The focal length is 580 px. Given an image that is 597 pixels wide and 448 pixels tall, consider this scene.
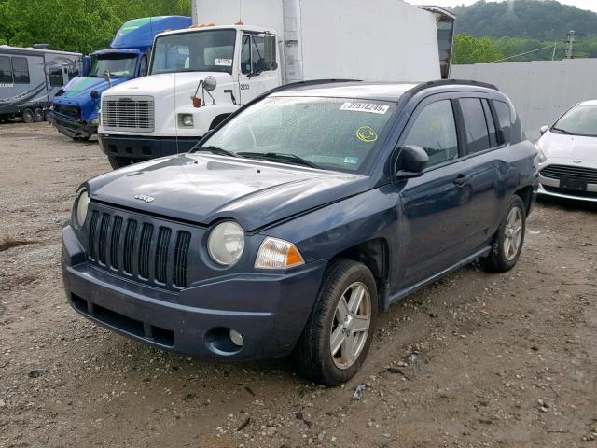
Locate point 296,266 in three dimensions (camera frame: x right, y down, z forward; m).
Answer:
(-0.01, 0.22, 2.99)

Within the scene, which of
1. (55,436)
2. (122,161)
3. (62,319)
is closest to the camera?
(55,436)

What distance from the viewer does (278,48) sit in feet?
33.3

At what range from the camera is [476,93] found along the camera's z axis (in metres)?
5.00

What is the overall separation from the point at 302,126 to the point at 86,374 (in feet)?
7.22

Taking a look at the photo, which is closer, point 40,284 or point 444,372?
point 444,372

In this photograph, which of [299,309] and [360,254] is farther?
[360,254]

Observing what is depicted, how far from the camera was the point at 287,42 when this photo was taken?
33.4ft

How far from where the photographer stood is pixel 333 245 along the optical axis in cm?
320

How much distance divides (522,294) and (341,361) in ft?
7.89

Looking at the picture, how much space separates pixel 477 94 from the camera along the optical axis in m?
5.01

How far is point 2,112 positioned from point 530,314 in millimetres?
25210

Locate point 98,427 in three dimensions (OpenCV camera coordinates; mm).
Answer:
(-1053, 1072, 3045)

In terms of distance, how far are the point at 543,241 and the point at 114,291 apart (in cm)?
543

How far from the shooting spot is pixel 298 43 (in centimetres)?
1012

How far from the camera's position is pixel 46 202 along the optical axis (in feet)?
28.2

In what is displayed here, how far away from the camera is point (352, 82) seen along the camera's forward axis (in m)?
4.96

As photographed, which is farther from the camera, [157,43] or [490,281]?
[157,43]

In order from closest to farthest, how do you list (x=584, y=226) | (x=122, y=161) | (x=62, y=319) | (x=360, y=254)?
(x=360, y=254) → (x=62, y=319) → (x=584, y=226) → (x=122, y=161)

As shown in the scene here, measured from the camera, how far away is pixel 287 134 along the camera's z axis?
4.20m

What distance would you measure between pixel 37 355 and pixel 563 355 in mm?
3552

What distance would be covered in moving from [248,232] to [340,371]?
3.55 ft

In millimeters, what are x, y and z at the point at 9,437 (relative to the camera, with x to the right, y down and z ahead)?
(-1473, 1087, 2953)
